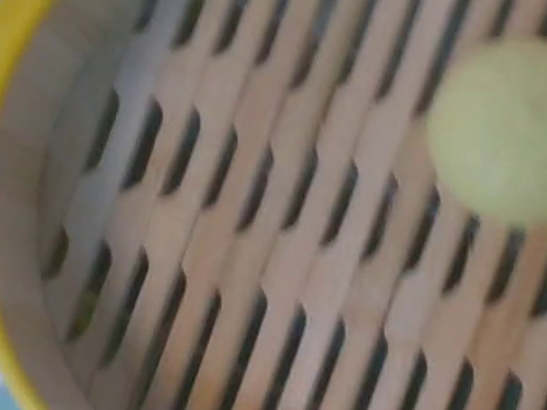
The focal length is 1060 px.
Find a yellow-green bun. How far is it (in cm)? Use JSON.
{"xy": [523, 124], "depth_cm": 29.7}
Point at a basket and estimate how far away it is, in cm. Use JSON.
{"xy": [336, 369], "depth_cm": 33.8}
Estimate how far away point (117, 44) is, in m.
0.349
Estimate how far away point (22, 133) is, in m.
0.333
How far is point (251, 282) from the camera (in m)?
0.344
